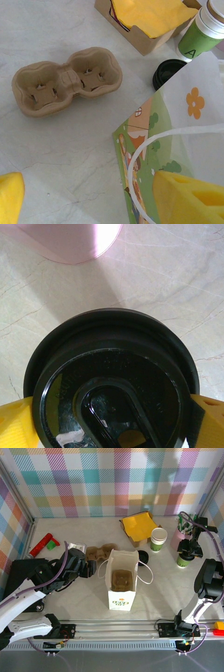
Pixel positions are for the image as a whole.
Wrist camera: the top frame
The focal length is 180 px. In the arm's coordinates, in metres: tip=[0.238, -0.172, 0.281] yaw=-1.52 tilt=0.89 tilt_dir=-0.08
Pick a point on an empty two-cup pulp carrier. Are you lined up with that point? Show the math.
Empty two-cup pulp carrier: at (65, 81)
Spot straight below the gripper: (64, 191)
Error right in the image ≈ -0.008 m
Error up in the image ≈ 0.193 m
Image right, in the arm's axes = (cos(yaw), sin(yaw)) = (cos(-1.52), sin(-1.52)) = (0.051, -0.999)
Image up, in the arm's axes = (-sin(yaw), cos(yaw)) = (0.999, 0.051)
Move = error right × image right + error up × image up = -0.008 × (0.051, -0.999) + 0.193 × (0.999, 0.051) = (0.192, 0.018) m
Target = tip + move = (0.238, -0.172) + (0.192, 0.018) = (0.430, -0.154) m
Length of the move = √(0.192² + 0.018²) = 0.193 m
Lined up (within 0.02 m)? 0.193 ≥ 0.02, so no
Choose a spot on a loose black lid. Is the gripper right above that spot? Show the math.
Loose black lid: at (168, 72)
Spot straight below the gripper: (64, 191)
Error right in the image ≈ 0.229 m
Error up in the image ≈ 0.253 m
Image right, in the arm's axes = (cos(yaw), sin(yaw)) = (cos(-1.52), sin(-1.52)) = (0.051, -0.999)
Image up, in the arm's axes = (-sin(yaw), cos(yaw)) = (0.999, 0.051)
Move = error right × image right + error up × image up = 0.229 × (0.051, -0.999) + 0.253 × (0.999, 0.051) = (0.264, -0.216) m
Target = tip + move = (0.238, -0.172) + (0.264, -0.216) = (0.502, -0.388) m
Length of the move = √(0.264² + (-0.216)²) = 0.341 m
Lined up (within 0.02 m)? 0.341 ≥ 0.02, so no
